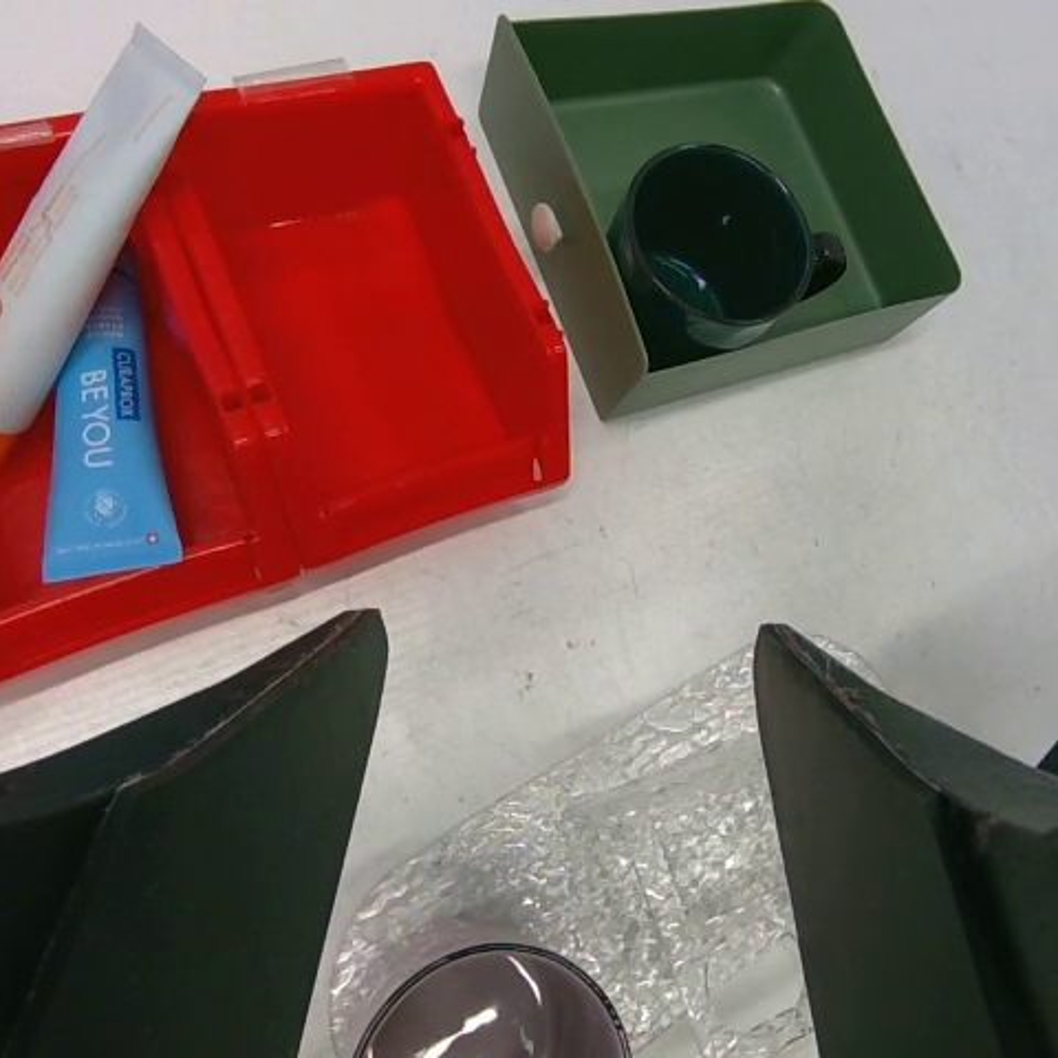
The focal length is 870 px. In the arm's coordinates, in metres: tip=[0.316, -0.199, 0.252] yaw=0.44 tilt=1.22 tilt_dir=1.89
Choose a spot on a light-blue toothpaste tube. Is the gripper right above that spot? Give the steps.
Light-blue toothpaste tube: pixel (109, 430)
Where the gripper would land: (417, 741)
Gap right in the image ~ -0.127 m
Gap up in the image ~ 0.104 m
Image right, in the arm's axes = (cos(yaw), sin(yaw)) = (cos(0.44), sin(0.44)) = (0.905, 0.426)
Image up, in the arm's axes = (-sin(yaw), cos(yaw)) = (-0.426, 0.905)
Move = gap right * image right + gap up * image up = -0.127 * (0.905, 0.426) + 0.104 * (-0.426, 0.905) = (-0.159, 0.040) m
Target = tip + move = (0.316, -0.199) + (-0.159, 0.040) = (0.157, -0.159) m
Length of the move = sqrt((-0.159)**2 + 0.040**2) = 0.164 m
Lined up (within 0.02 m)? 0.164 >= 0.02, so no
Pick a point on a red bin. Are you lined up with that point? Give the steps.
Red bin: pixel (369, 309)
Where the gripper would land: (417, 741)
Gap right in the image ~ -0.039 m
Gap up in the image ~ 0.194 m
Image right, in the arm's axes = (cos(yaw), sin(yaw)) = (cos(0.44), sin(0.44)) = (0.905, 0.426)
Image up, in the arm's axes = (-sin(yaw), cos(yaw)) = (-0.426, 0.905)
Move = gap right * image right + gap up * image up = -0.039 * (0.905, 0.426) + 0.194 * (-0.426, 0.905) = (-0.118, 0.159) m
Target = tip + move = (0.316, -0.199) + (-0.118, 0.159) = (0.198, -0.040) m
Length of the move = sqrt((-0.118)**2 + 0.159**2) = 0.198 m
Lined up (within 0.02 m)? 0.198 >= 0.02, so no
